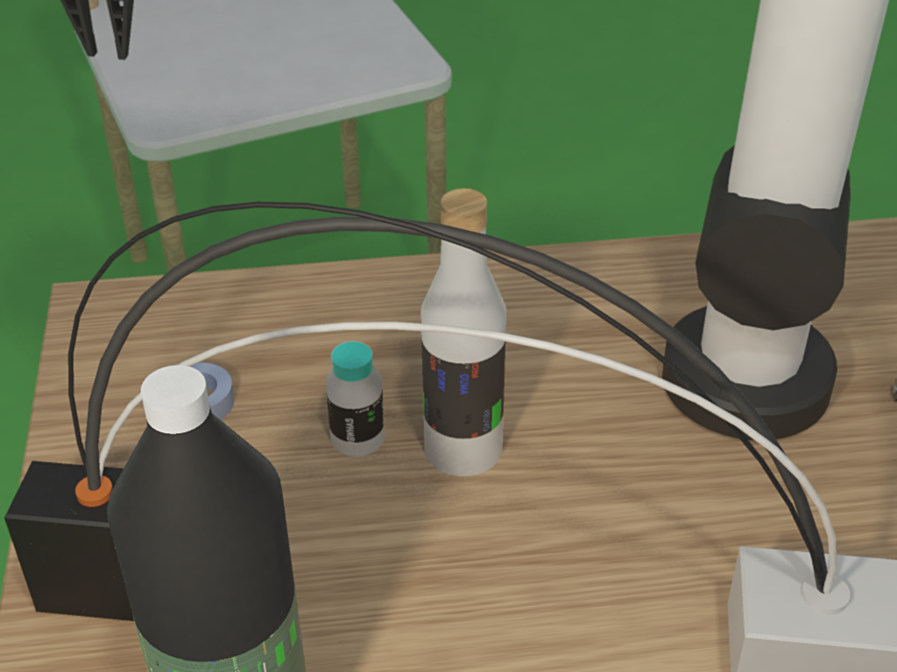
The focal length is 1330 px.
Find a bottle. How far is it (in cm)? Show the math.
Location: (203, 540)
Edges: (112, 535), (285, 512)
Apparent size = √((285 − 112)² + (535 − 512)²) = 175 px
Real size ≈ 8.5 cm
Depth = focal length × real size ÷ apparent size = 1330 × 8.5 ÷ 175 = 64.6 cm
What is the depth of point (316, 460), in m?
1.016
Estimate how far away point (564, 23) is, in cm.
282.6
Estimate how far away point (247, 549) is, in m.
0.653
